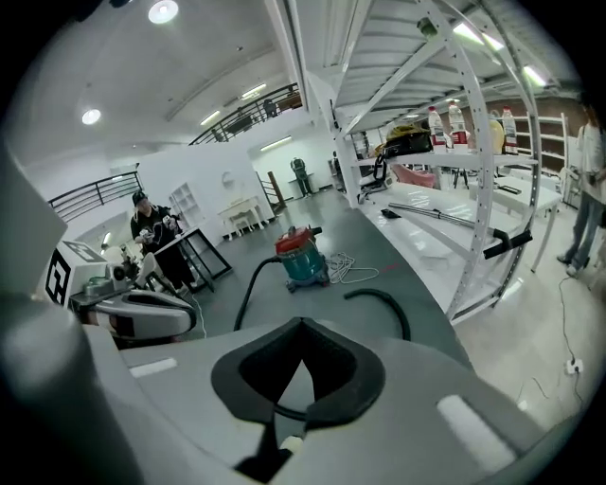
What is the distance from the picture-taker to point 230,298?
4.338ft

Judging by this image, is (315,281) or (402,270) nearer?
(402,270)

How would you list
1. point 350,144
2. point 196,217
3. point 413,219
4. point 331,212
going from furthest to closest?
point 196,217 > point 331,212 > point 350,144 > point 413,219

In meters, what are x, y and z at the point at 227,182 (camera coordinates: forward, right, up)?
(3.102, -1.844, 1.571)

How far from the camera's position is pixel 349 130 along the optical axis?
130.9 cm

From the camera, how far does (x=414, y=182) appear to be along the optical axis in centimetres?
194.3

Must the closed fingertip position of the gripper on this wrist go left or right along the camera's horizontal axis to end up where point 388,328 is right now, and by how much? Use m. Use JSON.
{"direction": "right", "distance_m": 0.449}

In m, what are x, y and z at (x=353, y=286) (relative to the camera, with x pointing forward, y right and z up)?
(0.956, 0.355, -0.282)

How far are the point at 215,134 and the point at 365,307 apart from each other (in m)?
6.304

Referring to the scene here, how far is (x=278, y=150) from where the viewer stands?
4.912m

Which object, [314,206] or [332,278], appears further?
[314,206]

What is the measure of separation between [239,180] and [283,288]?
3.044m

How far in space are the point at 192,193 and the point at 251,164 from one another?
5.707 ft

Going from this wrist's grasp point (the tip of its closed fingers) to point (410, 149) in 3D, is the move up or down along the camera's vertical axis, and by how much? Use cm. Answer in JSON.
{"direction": "up", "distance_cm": 64.6}

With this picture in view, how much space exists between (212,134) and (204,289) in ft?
17.877

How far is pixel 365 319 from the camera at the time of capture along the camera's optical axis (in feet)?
2.355

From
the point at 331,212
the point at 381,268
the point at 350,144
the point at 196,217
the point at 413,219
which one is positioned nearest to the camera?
the point at 413,219

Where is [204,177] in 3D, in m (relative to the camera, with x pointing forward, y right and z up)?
(3.001, -2.507, 1.745)

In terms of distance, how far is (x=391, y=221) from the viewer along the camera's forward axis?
69.31 inches

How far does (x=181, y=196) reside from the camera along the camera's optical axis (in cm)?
310.5

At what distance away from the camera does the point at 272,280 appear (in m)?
1.351

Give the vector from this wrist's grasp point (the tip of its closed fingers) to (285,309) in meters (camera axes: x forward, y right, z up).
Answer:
(0.887, -0.121, -0.407)

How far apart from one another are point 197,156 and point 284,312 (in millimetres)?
4105

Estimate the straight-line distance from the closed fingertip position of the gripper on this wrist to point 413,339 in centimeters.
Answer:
77.5

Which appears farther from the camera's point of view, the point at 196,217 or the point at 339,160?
the point at 196,217

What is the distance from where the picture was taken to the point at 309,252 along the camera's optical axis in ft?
3.303

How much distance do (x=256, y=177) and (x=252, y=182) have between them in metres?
0.145
